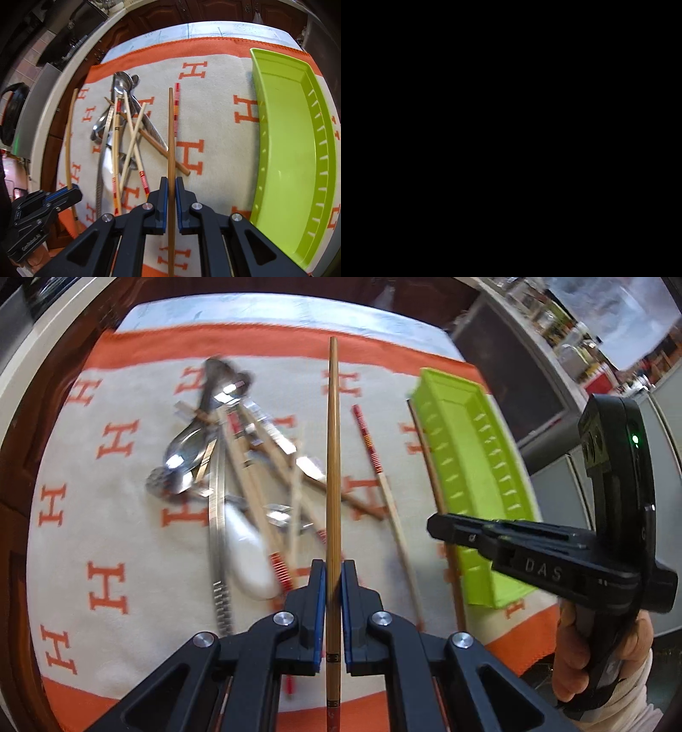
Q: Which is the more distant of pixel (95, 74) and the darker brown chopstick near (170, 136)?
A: pixel (95, 74)
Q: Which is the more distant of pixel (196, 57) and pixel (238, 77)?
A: pixel (196, 57)
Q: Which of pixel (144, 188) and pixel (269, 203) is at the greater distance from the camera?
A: pixel (144, 188)
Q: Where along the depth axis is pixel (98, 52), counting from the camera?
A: roughly 39.5 cm
